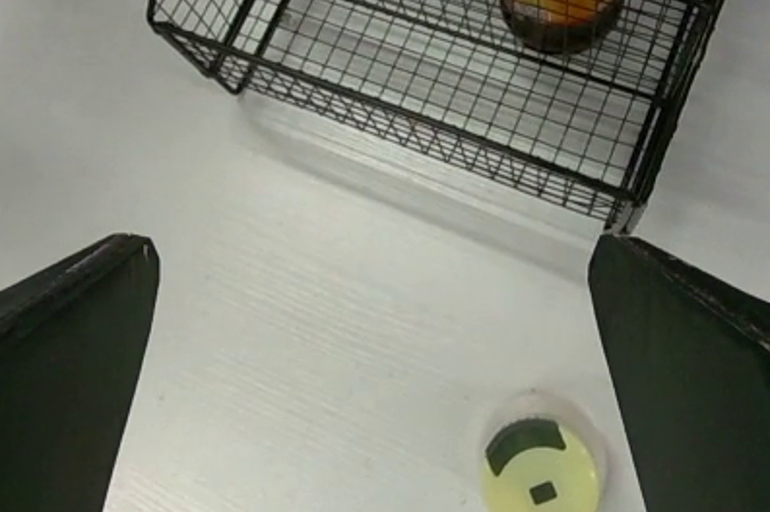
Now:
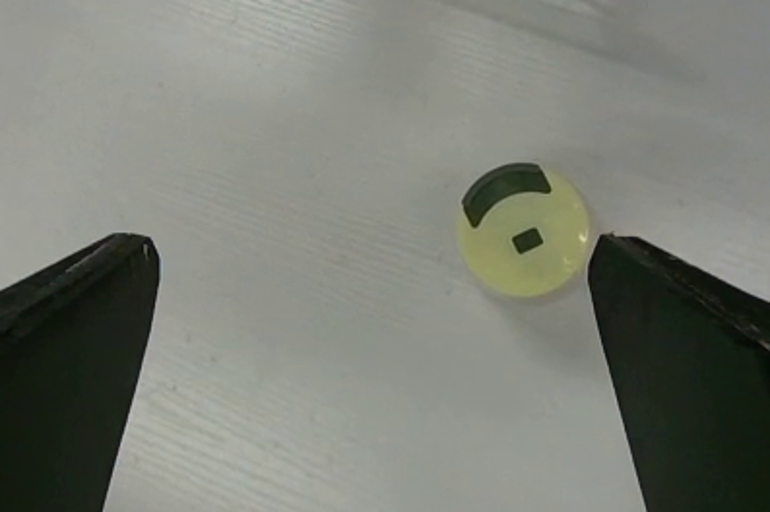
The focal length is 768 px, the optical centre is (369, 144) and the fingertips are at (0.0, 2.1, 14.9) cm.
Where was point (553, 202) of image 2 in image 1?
[567, 459]
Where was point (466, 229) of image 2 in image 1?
[488, 476]
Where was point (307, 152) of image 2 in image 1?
[339, 359]
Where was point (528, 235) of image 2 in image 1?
[544, 487]
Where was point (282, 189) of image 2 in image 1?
[314, 390]
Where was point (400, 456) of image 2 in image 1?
out of view
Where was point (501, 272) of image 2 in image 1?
out of view
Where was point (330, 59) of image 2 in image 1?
[364, 281]
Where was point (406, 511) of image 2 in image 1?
out of view
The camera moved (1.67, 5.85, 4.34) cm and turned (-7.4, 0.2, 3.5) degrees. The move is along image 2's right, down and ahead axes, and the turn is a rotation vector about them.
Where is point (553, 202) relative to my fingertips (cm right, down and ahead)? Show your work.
In image 1: (567, 459)
Lens distortion: small
Corrected for the turn = (567, 459) rotated by (7.4, -0.2, -3.5) degrees = (571, 336)
Disparity in y = 336 − 202 = 134 px
Pixels from centre = 336 − 144 = 192 px
Depth = (focal length × move down − pixels from centre × move ahead) / disparity = (768 × 5.85 − 192 × 4.34) / 134 = (4492.8 − 833.28) / 134 = 3659.52 / 134 = 27.3 cm
Right of the camera = (x − centre x) × depth / focal length = (553 − 369) × 27.3 / 768 = 6.5 cm
Down from the camera = (y − centre y) × depth / focal length = (202 − 144) × 27.3 / 768 = 2.1 cm
From the fingertips = (right, down, depth) − fingertips = (6.5, 2.1, 27.3) − (0.0, 2.1, 14.9) = (6.5, 0.0, 12.4) cm
Would the fingertips close on that exact spot? no
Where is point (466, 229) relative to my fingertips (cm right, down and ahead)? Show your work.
In image 1: (488, 476)
Lens distortion: small
Corrected for the turn = (488, 476) rotated by (7.4, -0.2, -3.5) degrees = (496, 357)
Disparity in y = 357 − 229 = 128 px
Pixels from centre = 357 − 144 = 213 px
Depth = (focal length × move down − pixels from centre × move ahead) / disparity = (768 × 5.85 − 213 × 4.34) / 128 = (4492.8 − 924.42) / 128 = 3568.38 / 128 = 27.9 cm
Right of the camera = (x − centre x) × depth / focal length = (466 − 369) × 27.9 / 768 = 3.5 cm
Down from the camera = (y − centre y) × depth / focal length = (229 − 144) × 27.9 / 768 = 3.1 cm
From the fingertips = (right, down, depth) − fingertips = (3.5, 3.1, 27.9) − (0.0, 2.1, 14.9) = (3.5, 1.0, 13.0) cm
Would the fingertips close on that exact spot? no
